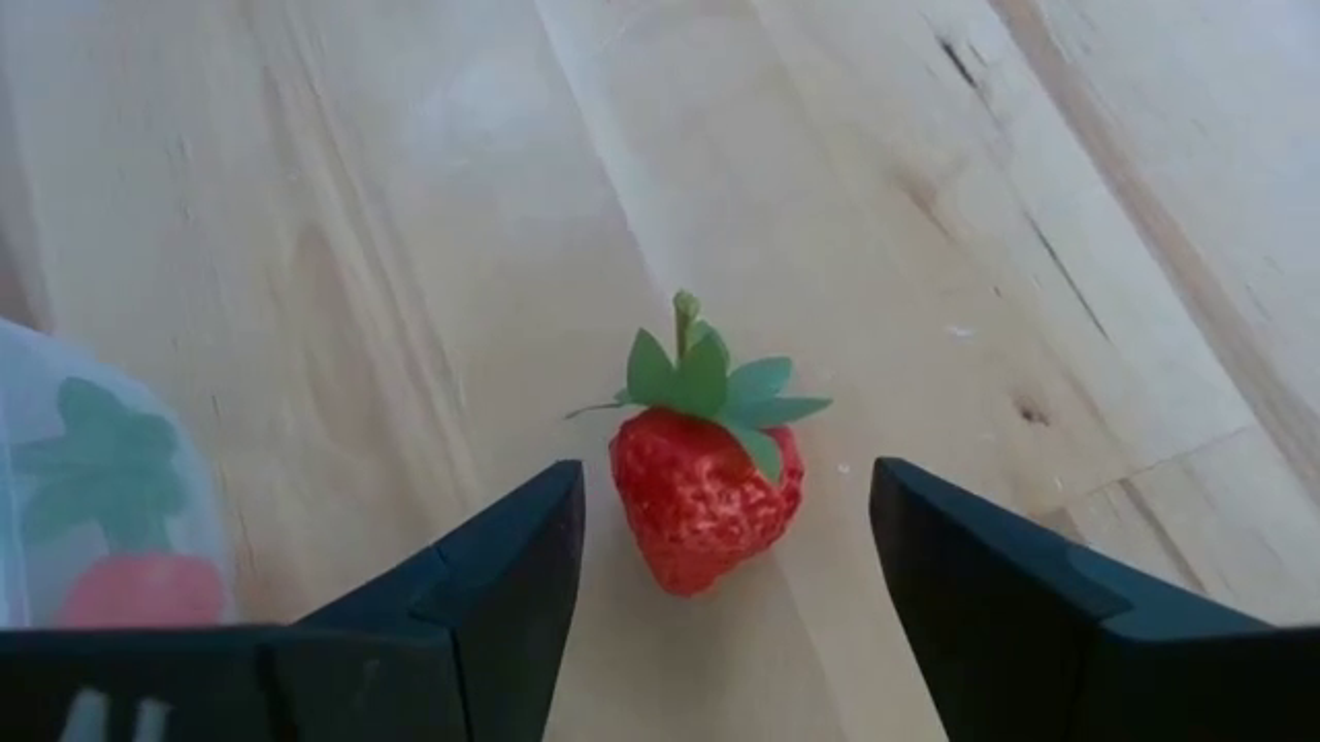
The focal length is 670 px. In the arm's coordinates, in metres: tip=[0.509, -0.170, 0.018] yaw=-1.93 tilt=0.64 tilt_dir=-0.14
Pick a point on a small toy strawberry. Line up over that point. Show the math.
Small toy strawberry: at (706, 479)
Spot straight below the gripper: (733, 484)
Gap right in the image ≈ -0.004 m
Gap up in the image ≈ 0.000 m
Image right, in the arm's axes = (cos(yaw), sin(yaw)) = (cos(-1.93), sin(-1.93)) = (-0.352, -0.936)
Image up, in the arm's axes = (-sin(yaw), cos(yaw)) = (0.936, -0.352)
Move = gap right · image right + gap up · image up = -0.004 · (-0.352, -0.936) + 0.000 · (0.936, -0.352) = (0.001, 0.004) m
Goal = tip + move = (0.509, -0.170) + (0.001, 0.004) = (0.510, -0.166) m
Length of the move = √(0.001² + 0.004²) = 0.004 m
Lined up before the move (within 0.02 m)? 0.004 < 0.02, so yes
